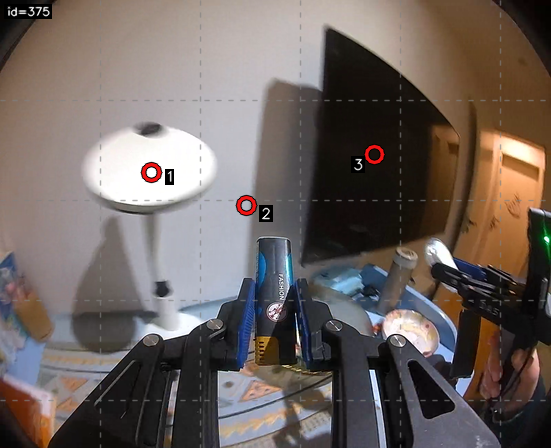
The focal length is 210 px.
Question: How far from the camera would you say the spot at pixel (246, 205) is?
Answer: 46.6 cm

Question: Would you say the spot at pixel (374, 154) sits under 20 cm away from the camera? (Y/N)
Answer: N

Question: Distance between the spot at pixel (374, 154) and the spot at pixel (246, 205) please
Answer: 33.3 cm

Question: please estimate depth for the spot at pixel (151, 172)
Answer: 19.0 cm

